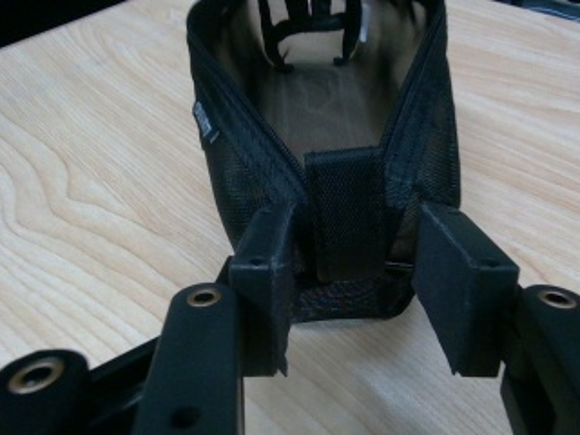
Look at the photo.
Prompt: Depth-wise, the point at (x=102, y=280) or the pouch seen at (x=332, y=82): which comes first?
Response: the point at (x=102, y=280)

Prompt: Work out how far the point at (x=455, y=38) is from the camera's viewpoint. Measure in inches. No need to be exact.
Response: approximately 11 inches

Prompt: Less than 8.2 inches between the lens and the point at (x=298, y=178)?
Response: yep

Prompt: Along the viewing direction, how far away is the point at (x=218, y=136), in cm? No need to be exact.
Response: approximately 11 centimetres

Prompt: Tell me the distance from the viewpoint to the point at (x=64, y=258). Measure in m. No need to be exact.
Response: approximately 0.18 metres

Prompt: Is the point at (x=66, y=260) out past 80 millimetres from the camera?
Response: yep

